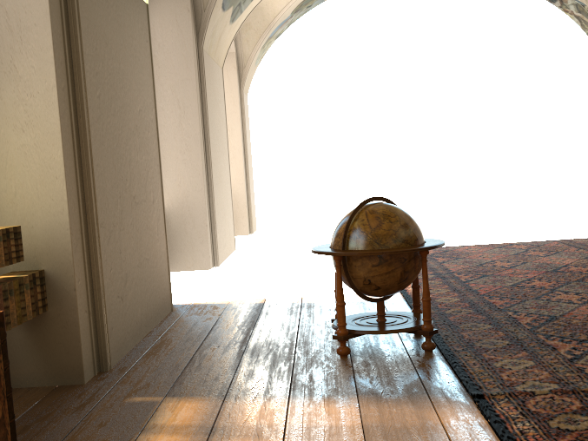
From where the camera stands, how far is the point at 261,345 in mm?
7778

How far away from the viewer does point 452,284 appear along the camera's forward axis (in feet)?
35.2

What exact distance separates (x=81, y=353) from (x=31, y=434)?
1323 millimetres

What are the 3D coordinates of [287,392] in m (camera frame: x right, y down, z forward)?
(-0.05, 1.36, 6.01)

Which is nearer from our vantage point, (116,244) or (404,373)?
(404,373)

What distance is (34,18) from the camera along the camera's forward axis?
6.50m

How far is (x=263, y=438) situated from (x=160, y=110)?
33.7ft

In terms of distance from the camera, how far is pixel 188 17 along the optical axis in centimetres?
1425

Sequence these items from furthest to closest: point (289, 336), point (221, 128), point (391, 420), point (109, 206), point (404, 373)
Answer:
1. point (221, 128)
2. point (289, 336)
3. point (109, 206)
4. point (404, 373)
5. point (391, 420)

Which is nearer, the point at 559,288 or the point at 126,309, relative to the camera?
the point at 126,309

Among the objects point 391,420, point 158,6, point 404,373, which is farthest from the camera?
point 158,6

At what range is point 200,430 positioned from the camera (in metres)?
5.25

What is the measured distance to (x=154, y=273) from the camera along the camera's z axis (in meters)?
9.29

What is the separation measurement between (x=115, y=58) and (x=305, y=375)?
13.1 ft

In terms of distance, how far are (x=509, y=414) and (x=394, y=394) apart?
3.19 ft

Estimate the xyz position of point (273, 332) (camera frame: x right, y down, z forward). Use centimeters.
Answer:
(-23, 123, 835)

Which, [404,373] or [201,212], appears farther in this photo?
[201,212]

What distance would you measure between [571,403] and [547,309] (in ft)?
11.3

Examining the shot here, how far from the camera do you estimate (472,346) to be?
702 cm

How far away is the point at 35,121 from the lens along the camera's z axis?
655 centimetres

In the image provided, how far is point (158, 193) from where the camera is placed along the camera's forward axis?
9.87 m

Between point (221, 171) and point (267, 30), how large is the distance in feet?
23.1

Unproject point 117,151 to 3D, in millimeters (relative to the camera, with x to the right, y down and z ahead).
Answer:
(-1822, -711, 7998)
